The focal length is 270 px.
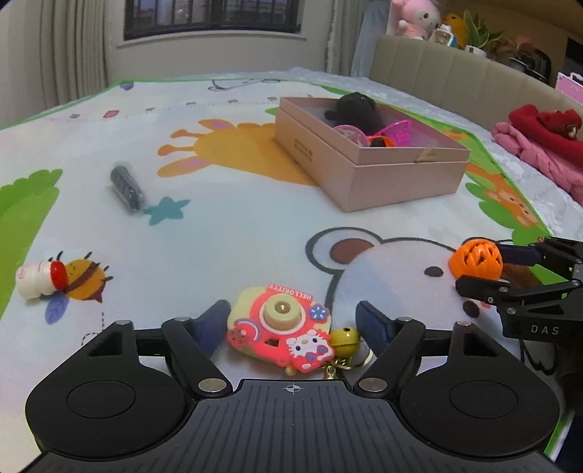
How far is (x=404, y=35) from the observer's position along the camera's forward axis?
1157 mm

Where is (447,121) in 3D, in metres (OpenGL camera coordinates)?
(0.534, 0.407, -0.766)

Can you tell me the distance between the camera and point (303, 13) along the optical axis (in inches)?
64.62

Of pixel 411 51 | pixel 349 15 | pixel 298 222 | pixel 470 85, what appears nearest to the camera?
pixel 298 222

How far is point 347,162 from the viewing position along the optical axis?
237mm

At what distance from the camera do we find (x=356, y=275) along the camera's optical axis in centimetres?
19.7

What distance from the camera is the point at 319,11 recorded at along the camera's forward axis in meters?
1.66

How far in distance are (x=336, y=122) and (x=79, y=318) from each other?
1.288 ft

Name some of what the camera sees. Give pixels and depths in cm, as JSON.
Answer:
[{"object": "dark wrapped packet", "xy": [126, 189], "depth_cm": 22.9}, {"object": "cartoon play mat", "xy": [237, 233], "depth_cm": 21.8}, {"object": "yellow bell", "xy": [344, 340], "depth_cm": 12.5}, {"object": "beige headboard", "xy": [456, 76], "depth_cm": 93.3}, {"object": "red cap", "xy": [59, 275], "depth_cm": 14.3}]

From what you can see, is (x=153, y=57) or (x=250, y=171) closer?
(x=250, y=171)

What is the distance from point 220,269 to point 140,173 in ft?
0.62

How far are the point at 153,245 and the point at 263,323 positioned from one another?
12.5 centimetres

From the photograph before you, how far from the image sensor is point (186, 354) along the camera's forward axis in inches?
2.83

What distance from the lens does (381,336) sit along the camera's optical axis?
105 millimetres

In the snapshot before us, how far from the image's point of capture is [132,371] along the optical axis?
5.8 cm

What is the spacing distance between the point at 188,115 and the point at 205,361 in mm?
495

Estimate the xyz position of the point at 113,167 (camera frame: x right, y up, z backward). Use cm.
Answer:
(-23.3, 9.4, -28.9)

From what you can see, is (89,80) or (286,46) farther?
(286,46)
